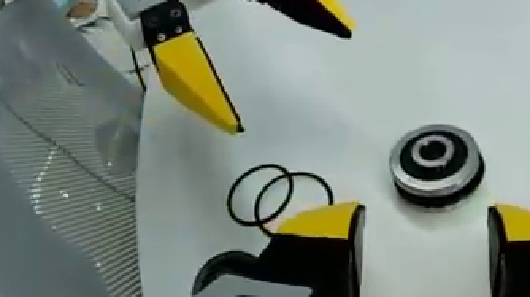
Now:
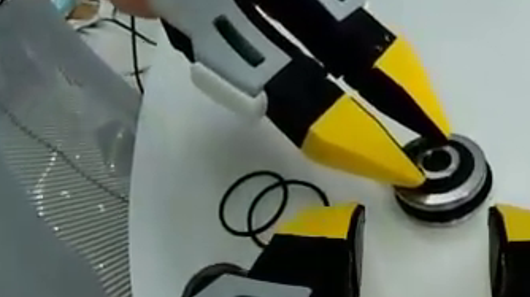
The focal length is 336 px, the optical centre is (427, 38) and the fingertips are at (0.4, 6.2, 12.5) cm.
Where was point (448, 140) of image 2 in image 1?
[443, 131]
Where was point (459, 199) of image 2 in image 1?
[453, 186]
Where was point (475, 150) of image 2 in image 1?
[468, 140]
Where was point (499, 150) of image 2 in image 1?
[492, 142]
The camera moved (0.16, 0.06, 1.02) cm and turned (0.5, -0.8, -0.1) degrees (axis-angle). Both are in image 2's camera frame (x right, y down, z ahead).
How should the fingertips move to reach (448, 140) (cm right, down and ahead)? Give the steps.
Match in image 1: (443, 131)
Lens distortion: small
Without the rotation = (443, 131) rotated by (-0.5, 0.8, 0.1) degrees = (448, 134)
Disparity in y = 134 - 140 = -6 px, too small to triangulate
Estimated depth ≈ 14.5 cm
Right of the camera = (x - centre x) × depth / focal length = (448 - 427) × 14.5 / 336 = 0.9 cm
Down from the camera = (y - centre y) × depth / focal length = (140 - 38) × 14.5 / 336 = 4.4 cm
Offset = (right, down, depth) - fingertips = (0.9, 4.4, 14.5) - (0.4, 6.2, 12.5) = (0.5, -1.8, 2.0) cm
Between the fingers? no
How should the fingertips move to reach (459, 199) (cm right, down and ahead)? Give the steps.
Match in image 1: (453, 186)
Lens distortion: too large to triangulate
Estimated depth ≈ 12.1 cm
Right of the camera ≈ 1.3 cm
Down from the camera ≈ 6.3 cm
Offset = (right, down, depth) - fingertips = (1.3, 6.3, 12.1) - (0.4, 6.2, 12.5) = (0.9, 0.1, -0.4) cm
Between the fingers? yes
